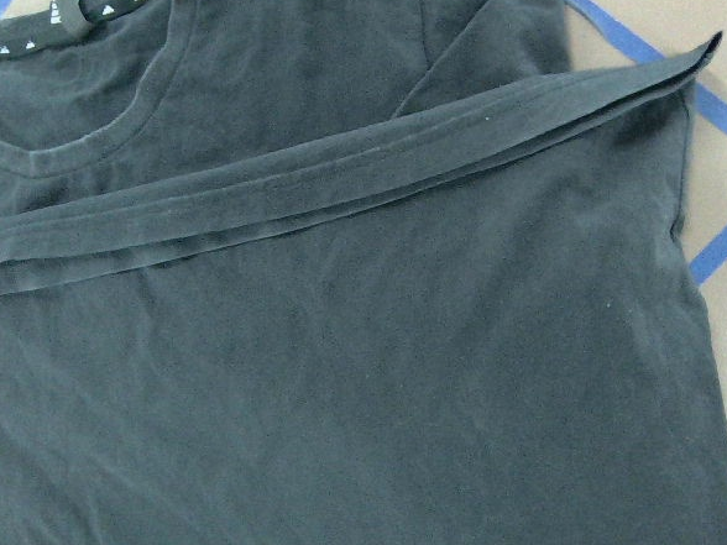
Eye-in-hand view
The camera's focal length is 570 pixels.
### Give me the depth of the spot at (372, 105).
The spot at (372, 105) sits about 11.5 in away.

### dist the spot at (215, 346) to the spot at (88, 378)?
3.1 in or so.

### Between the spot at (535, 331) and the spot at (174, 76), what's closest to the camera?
It looks like the spot at (535, 331) is nearer.

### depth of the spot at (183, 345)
Approximately 12.0 in.

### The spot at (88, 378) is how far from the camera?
Approximately 12.5 in.

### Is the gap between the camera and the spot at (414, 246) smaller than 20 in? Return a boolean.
True

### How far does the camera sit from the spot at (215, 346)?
Maybe 11.9 in.

